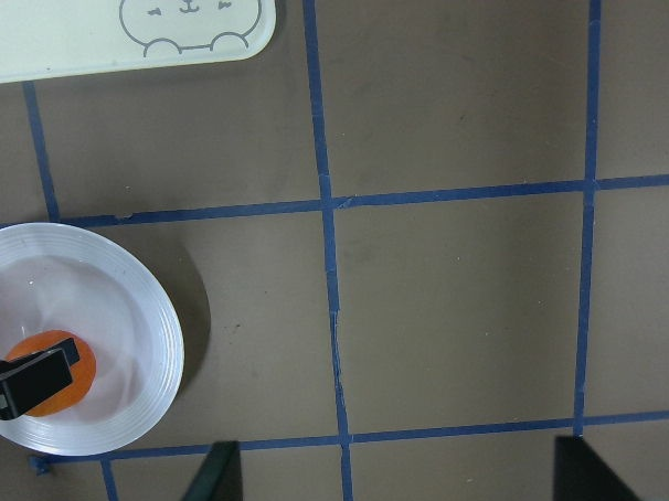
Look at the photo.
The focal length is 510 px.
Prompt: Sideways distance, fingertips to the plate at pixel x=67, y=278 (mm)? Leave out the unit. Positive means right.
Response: -272

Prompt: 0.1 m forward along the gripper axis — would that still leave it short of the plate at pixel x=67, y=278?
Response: yes

